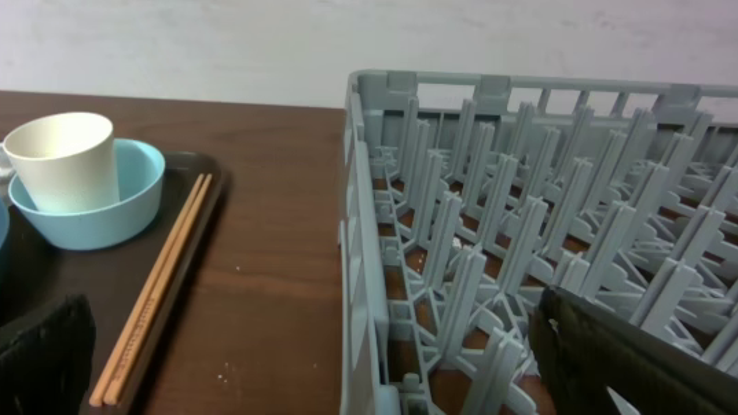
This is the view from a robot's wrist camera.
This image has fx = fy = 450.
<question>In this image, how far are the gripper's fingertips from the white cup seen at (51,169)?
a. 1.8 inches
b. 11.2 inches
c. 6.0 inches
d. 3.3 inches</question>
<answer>b.</answer>
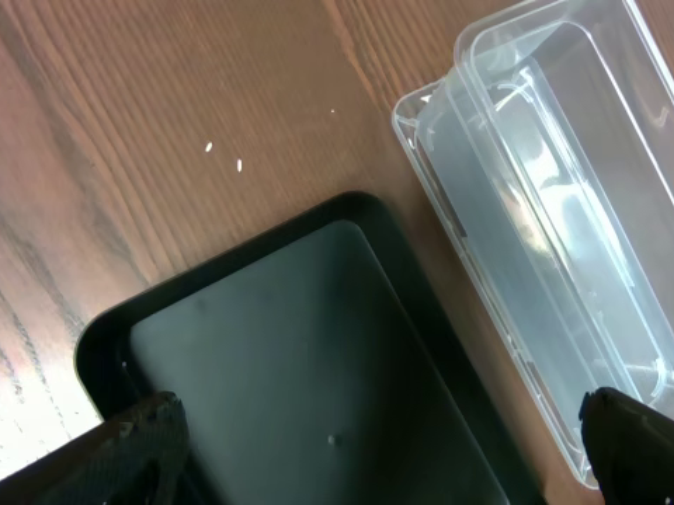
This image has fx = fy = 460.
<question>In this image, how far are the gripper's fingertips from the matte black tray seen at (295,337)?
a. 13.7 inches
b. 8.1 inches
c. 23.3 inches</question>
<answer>b.</answer>
